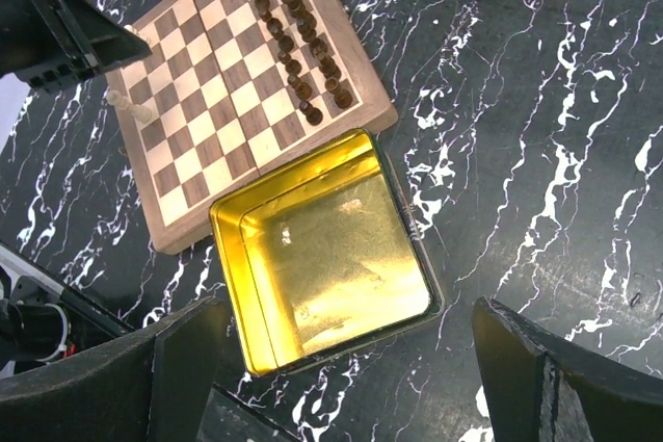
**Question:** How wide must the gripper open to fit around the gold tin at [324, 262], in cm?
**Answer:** 16.9 centimetres

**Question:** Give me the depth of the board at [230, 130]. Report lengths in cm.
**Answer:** 46.3 centimetres

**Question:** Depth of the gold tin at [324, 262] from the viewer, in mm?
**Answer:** 429 millimetres

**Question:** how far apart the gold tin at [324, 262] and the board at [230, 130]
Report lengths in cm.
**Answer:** 17.2 centimetres

